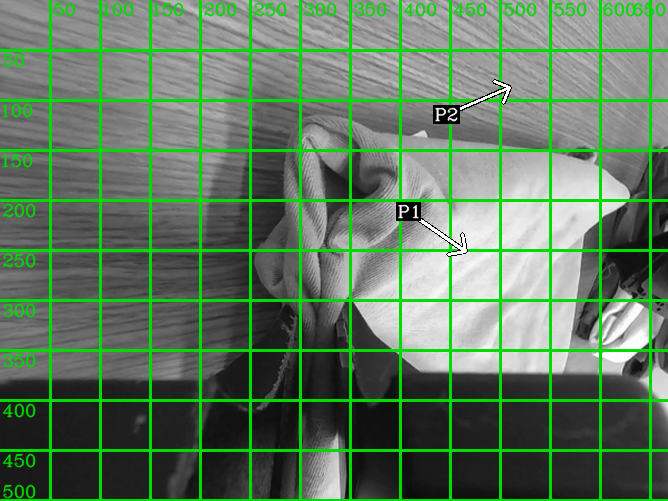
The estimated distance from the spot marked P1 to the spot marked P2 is nine centimetres.
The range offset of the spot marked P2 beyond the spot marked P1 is three centimetres.
